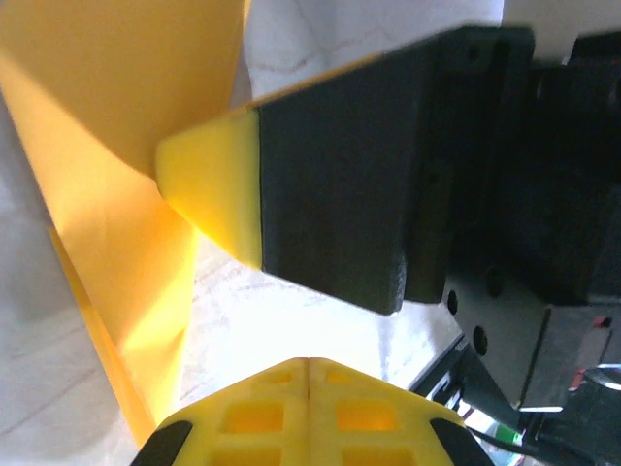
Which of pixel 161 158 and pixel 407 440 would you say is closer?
pixel 407 440

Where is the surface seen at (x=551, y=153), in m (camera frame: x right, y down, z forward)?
(0.047, -0.015, 0.073)

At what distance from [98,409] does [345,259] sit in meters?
0.09

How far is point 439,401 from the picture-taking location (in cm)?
33.8

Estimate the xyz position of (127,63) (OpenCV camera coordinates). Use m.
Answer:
(-0.042, -0.041, 0.090)

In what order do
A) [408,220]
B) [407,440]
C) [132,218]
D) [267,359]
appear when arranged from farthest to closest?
[267,359] → [132,218] → [408,220] → [407,440]

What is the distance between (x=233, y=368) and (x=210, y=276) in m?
0.04

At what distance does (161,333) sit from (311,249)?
0.211 feet

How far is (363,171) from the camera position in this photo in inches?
2.94

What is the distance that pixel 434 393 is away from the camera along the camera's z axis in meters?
0.32

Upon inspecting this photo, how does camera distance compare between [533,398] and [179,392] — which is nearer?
[533,398]

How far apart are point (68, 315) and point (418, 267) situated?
0.290 ft

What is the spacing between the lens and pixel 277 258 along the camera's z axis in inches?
3.27

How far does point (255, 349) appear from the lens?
15.3 centimetres

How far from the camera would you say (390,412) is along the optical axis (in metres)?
0.07

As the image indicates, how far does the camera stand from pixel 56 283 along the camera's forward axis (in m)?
0.09

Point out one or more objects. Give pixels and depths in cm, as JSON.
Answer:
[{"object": "paper plane", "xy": [108, 146], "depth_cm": 9.2}]

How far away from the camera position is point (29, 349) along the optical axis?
92 mm
